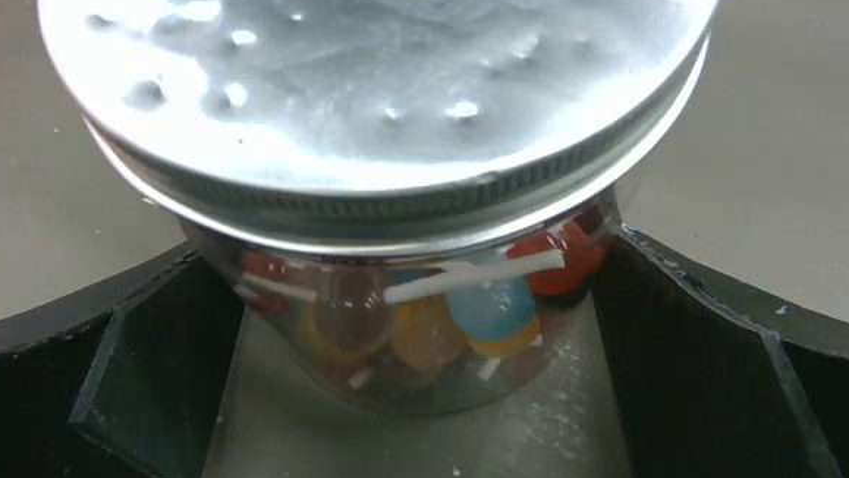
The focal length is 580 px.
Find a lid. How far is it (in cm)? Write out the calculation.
Position in the image: (358, 30)
Opposite edges: (43, 29), (706, 29)
Apparent size = 706 − 43 = 663 px
Physical size ≈ 6.9 cm
Distance from the camera = focal length × physical size / apparent size = 580 × 6.9 / 663 = 6.0 cm
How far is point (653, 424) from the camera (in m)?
0.106
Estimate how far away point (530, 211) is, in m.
0.060
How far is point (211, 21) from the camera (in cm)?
6.2
